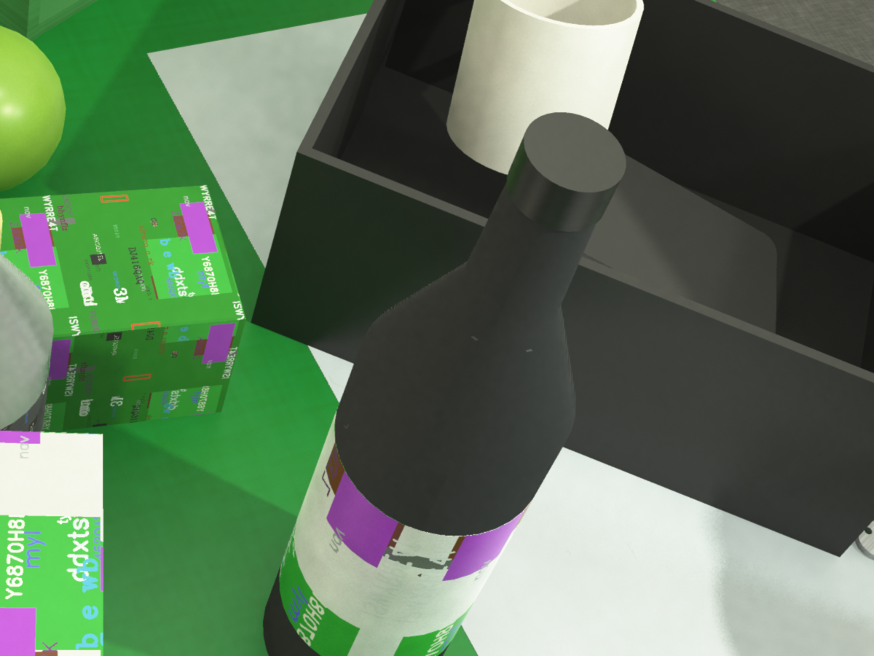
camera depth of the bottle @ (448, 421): 51.4cm.
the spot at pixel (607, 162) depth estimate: 45.9cm.
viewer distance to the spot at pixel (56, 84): 75.5cm.
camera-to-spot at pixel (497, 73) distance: 72.1cm.
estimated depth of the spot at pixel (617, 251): 78.2cm.
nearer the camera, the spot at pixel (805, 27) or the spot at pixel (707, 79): The spot at pixel (707, 79).
